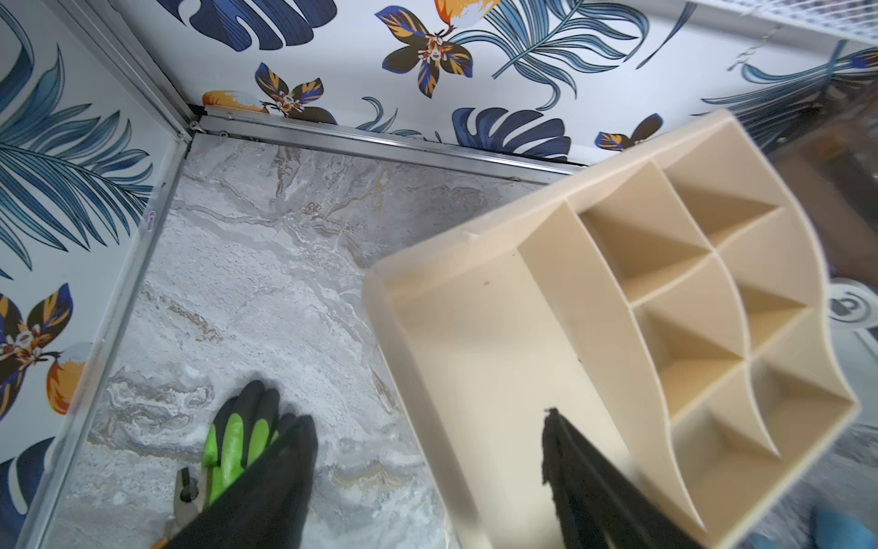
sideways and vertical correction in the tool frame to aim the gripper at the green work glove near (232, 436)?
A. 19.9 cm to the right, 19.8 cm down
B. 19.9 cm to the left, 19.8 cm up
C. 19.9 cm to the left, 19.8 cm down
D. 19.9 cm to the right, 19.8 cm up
C
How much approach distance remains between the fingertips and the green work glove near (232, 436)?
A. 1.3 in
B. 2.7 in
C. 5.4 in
C
